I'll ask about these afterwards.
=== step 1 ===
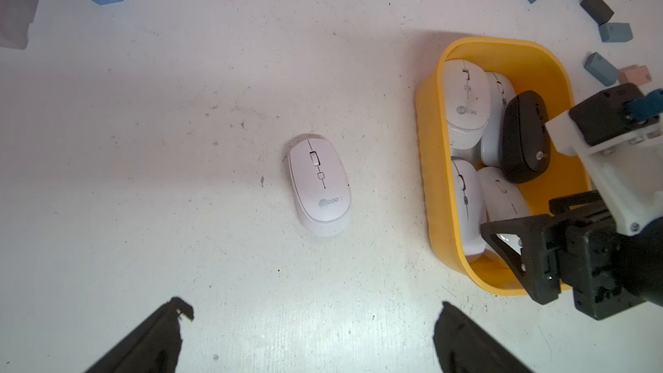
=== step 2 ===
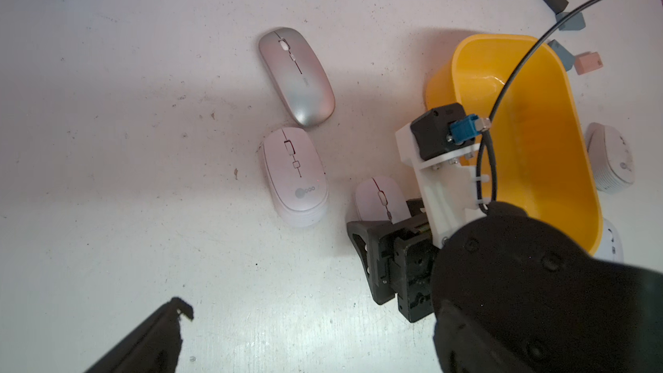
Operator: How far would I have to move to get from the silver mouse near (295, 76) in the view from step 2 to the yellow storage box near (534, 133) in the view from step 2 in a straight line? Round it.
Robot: 33cm
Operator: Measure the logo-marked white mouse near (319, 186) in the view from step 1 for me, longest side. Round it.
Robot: 10cm
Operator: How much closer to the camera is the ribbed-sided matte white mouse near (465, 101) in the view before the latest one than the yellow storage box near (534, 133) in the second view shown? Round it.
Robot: 7cm
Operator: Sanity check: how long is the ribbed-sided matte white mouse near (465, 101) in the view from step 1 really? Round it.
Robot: 9cm
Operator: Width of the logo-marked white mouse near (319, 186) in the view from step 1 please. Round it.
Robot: 6cm
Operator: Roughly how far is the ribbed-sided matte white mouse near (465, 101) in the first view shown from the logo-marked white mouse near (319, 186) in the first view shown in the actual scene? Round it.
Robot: 18cm
